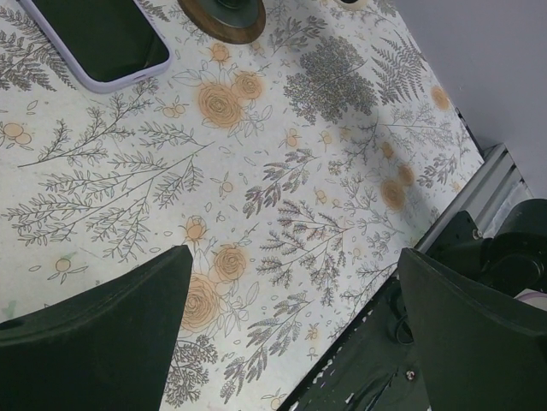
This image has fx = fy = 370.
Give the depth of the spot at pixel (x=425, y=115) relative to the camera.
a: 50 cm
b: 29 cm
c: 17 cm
a

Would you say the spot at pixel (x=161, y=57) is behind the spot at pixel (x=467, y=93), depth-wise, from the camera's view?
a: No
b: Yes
a

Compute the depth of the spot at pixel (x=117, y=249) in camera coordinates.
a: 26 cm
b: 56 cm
a

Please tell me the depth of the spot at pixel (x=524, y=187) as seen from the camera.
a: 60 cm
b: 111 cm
a

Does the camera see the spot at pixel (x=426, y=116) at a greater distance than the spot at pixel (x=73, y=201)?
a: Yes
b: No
a

